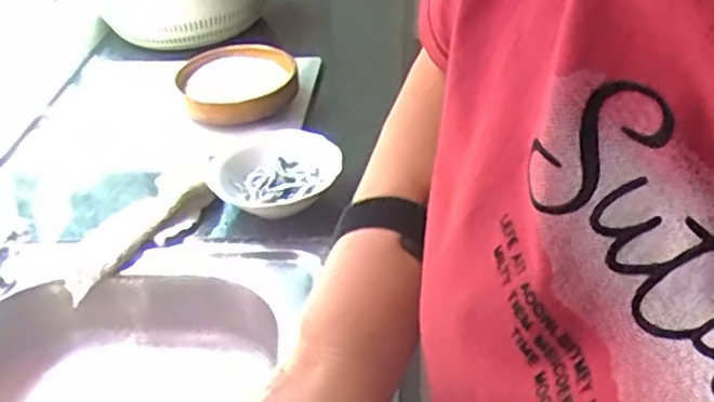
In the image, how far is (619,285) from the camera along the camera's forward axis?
0.190 metres

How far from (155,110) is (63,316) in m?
0.501

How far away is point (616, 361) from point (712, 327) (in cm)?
2.8

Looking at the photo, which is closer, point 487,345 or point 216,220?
point 487,345

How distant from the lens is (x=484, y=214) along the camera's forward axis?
24.4cm

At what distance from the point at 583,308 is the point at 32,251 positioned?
63.9cm

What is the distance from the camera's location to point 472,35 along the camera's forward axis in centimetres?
26.9

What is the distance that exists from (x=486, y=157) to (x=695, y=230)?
90 millimetres

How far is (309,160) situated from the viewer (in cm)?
75.4

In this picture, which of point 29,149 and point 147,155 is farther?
point 147,155

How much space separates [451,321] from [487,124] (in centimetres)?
7.4

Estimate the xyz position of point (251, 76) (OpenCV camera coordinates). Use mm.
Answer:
(-141, -167, 922)

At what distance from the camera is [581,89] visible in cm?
19.6

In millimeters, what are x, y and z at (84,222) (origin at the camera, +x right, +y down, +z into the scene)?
(-297, 23, 751)

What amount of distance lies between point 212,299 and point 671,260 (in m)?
0.566

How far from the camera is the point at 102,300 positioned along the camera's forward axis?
0.707 m

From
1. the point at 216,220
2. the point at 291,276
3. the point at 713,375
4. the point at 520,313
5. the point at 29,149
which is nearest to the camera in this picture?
the point at 713,375

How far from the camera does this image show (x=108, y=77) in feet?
3.427

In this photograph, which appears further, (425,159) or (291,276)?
(291,276)

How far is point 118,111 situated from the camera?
1079 mm

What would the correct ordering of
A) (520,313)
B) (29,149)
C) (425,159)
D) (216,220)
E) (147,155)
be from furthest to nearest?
(147,155)
(29,149)
(216,220)
(425,159)
(520,313)

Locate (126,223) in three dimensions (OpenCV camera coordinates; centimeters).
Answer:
(-24.1, 2.3, 71.9)

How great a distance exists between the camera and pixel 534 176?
8.45 inches
